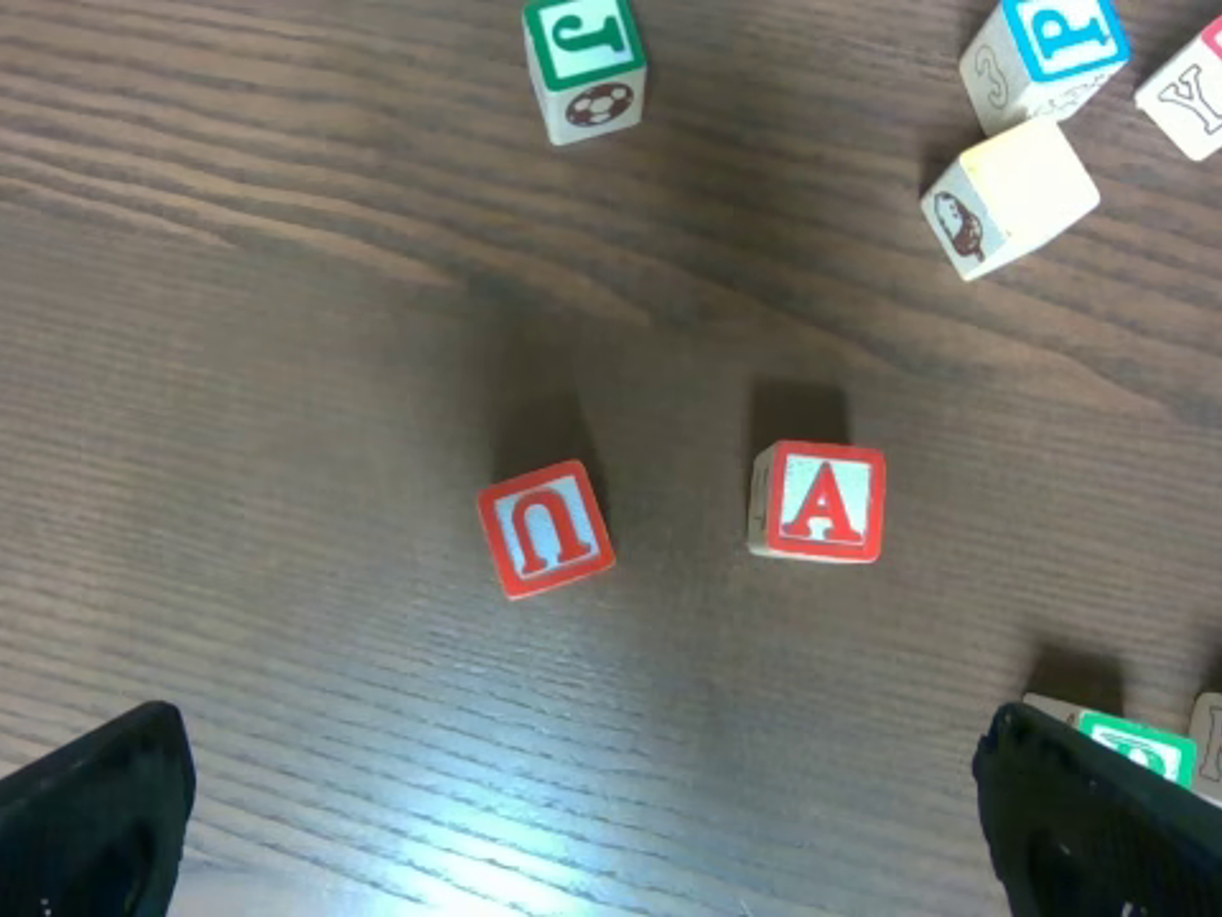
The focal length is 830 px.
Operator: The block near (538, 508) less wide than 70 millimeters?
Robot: yes
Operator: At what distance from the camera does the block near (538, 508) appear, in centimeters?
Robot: 21.9 centimeters
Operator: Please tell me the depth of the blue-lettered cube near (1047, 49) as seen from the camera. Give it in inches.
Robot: 9.2 inches
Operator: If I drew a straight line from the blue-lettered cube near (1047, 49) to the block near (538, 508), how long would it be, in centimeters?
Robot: 19.4 centimeters
